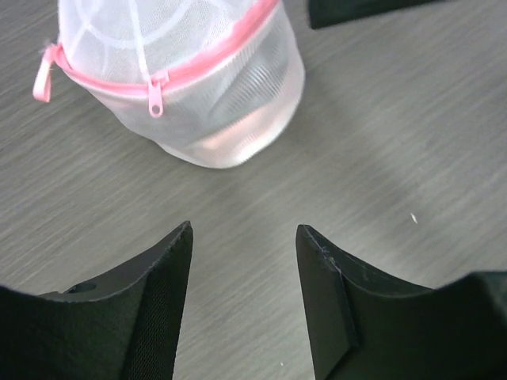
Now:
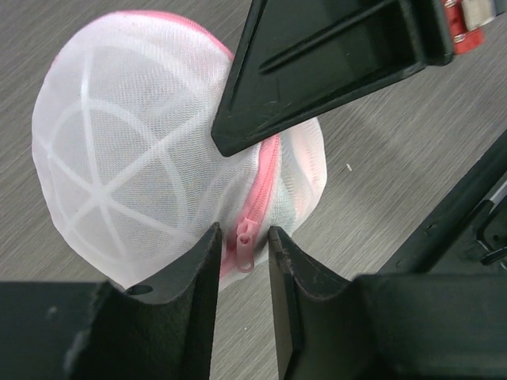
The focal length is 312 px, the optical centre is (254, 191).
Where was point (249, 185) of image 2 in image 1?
moved
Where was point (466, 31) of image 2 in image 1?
out of view
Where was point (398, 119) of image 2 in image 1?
[474, 177]
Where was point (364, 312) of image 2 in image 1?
on the gripper
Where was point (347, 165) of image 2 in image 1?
[411, 215]
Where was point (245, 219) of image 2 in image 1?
moved
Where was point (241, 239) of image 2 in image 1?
moved
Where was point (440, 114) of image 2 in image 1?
out of view
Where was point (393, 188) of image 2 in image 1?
[457, 248]
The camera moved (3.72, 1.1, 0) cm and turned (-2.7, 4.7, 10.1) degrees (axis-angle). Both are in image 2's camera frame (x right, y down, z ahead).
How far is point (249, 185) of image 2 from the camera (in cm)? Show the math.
Match in image 1: it moved, so can't triangulate
Depth ≈ 13.4 cm
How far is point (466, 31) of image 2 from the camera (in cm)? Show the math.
Match in image 1: out of view, so can't triangulate
Depth ≈ 8.8 cm
